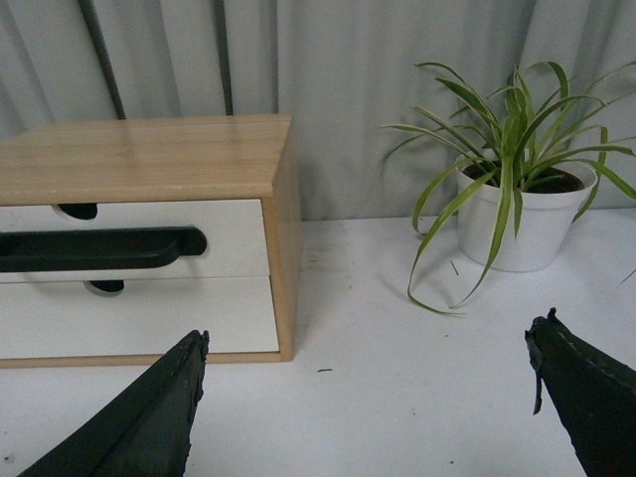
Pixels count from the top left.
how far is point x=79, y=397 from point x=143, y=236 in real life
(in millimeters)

206

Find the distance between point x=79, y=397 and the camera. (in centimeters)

41.1

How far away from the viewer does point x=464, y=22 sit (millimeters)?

544

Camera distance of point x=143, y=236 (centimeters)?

34.2

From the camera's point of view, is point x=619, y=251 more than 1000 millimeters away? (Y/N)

N.

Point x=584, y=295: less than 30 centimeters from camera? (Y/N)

N.

